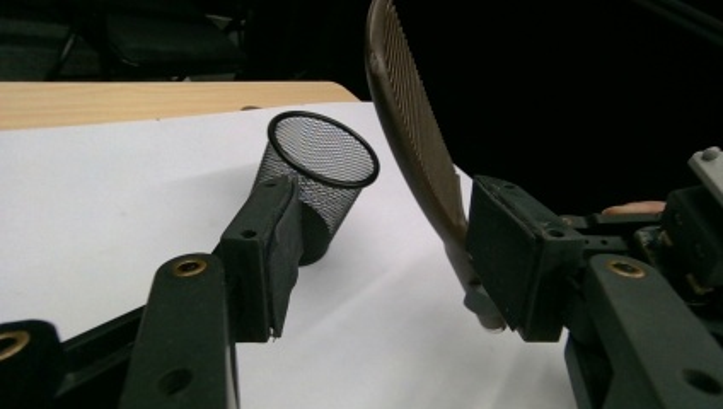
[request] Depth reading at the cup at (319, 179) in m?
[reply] 0.251 m
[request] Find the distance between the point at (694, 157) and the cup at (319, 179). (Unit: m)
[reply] 0.201 m
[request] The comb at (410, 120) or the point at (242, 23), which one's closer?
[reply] the comb at (410, 120)
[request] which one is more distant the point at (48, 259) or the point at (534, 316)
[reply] the point at (48, 259)
